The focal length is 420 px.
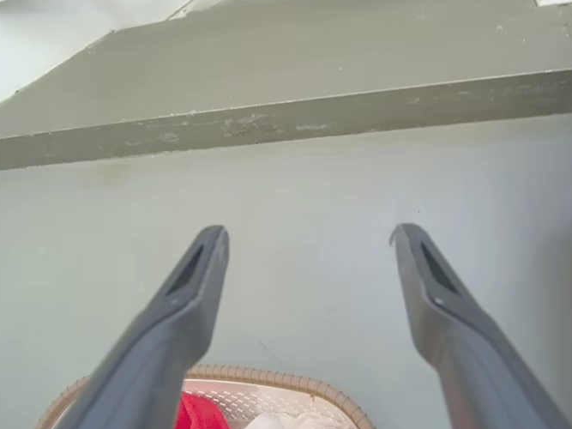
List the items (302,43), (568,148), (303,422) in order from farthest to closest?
1. (302,43)
2. (568,148)
3. (303,422)

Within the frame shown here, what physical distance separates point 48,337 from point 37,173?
0.316 meters

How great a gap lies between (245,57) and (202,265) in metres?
0.578

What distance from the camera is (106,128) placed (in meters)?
0.626

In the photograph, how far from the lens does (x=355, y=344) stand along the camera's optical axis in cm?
42.3

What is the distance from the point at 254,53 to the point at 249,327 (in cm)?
39.0

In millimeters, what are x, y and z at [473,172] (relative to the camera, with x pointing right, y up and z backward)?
(221, 49, -485)

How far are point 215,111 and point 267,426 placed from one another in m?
0.388

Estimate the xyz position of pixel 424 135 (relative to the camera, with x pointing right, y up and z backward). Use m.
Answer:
(0.178, 0.101, -0.532)

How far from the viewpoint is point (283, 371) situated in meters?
0.429

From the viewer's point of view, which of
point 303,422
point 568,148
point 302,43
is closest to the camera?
point 303,422

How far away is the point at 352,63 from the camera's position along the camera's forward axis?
54.1 cm

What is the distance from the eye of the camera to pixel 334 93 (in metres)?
0.521

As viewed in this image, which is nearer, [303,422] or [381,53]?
[303,422]

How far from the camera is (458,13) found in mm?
536

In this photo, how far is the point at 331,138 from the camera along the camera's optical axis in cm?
57.4

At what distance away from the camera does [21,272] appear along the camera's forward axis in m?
0.609

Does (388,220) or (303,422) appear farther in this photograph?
(388,220)

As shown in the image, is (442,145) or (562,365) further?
(442,145)

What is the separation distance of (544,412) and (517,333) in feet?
1.240

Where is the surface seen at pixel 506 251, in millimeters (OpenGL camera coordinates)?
(228, -39, -426)

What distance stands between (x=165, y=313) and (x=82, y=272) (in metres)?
0.559

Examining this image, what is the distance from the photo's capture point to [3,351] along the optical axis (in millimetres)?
544
